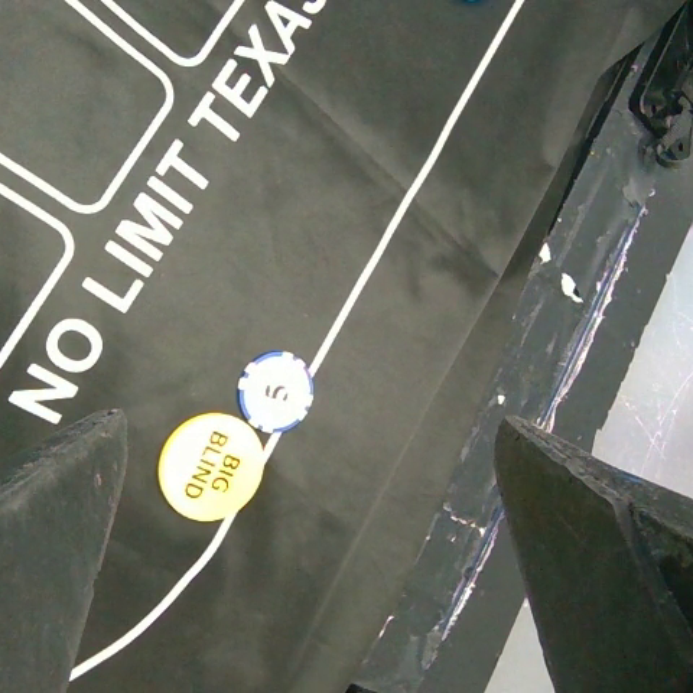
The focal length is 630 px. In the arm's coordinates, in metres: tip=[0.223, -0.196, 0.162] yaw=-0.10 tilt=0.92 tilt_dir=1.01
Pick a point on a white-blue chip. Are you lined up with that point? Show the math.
White-blue chip: at (276, 381)
Going straight down, the gripper lands at: (145, 369)
Offset right in the image ~ 0.063 m
Offset up in the image ~ -0.010 m
Image right, in the arm's axes = (cos(yaw), sin(yaw)) = (cos(-0.10), sin(-0.10)) = (0.995, -0.100)
Image up, in the arm's axes = (-sin(yaw), cos(yaw)) = (0.100, 0.995)
Move = offset right * image right + offset up * image up = 0.063 * (0.995, -0.100) + (-0.010) * (0.100, 0.995) = (0.062, -0.016) m
Target = tip + move = (0.223, -0.196) + (0.062, -0.016) = (0.285, -0.212) m
Length of the move = sqrt(0.062**2 + (-0.016)**2) = 0.064 m
Lined up (within 0.02 m)? 0.064 >= 0.02, so no
